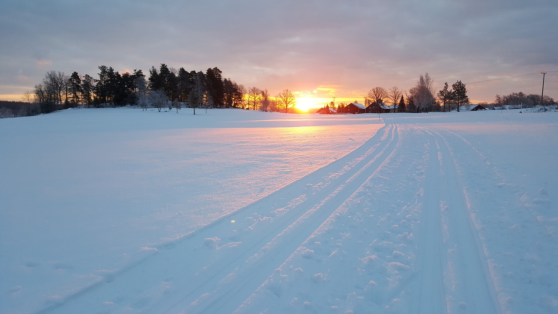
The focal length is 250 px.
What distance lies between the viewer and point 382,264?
3596 mm

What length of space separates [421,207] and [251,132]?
68.3 feet

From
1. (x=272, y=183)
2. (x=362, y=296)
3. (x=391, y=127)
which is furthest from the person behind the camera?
(x=391, y=127)

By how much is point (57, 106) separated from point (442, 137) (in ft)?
295

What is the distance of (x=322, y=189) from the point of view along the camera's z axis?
674cm

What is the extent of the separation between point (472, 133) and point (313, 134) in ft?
38.9

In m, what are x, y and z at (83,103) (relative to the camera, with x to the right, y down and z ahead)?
(-61.60, -16.93, 77.81)

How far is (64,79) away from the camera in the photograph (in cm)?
7425

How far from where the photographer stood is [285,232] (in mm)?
4477

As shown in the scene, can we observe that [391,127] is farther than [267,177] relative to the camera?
Yes

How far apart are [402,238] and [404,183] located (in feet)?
10.6

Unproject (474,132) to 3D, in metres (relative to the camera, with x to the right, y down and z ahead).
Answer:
(15.07, -1.86, 19.08)

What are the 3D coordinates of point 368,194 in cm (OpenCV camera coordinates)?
(227, 95, 630)

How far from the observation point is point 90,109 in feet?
215

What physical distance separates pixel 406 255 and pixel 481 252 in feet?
3.78

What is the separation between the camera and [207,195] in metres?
6.49

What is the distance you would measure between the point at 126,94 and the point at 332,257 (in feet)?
284

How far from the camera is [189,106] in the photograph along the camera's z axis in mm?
68625

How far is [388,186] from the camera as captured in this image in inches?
271

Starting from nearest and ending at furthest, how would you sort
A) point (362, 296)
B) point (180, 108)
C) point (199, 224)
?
point (362, 296) → point (199, 224) → point (180, 108)

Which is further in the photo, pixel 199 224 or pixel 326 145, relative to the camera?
pixel 326 145

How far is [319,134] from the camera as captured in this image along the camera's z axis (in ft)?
70.4
